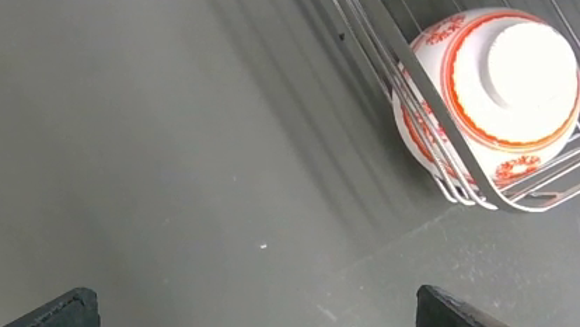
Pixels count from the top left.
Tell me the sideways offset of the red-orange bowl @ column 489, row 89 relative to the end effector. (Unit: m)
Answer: 0.125 m to the right
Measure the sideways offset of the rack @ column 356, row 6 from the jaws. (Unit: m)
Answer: 0.069 m to the right
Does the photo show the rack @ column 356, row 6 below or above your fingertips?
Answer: above
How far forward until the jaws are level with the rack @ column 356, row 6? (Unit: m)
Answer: 0.278 m
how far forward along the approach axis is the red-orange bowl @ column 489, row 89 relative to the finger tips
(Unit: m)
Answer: 0.165 m
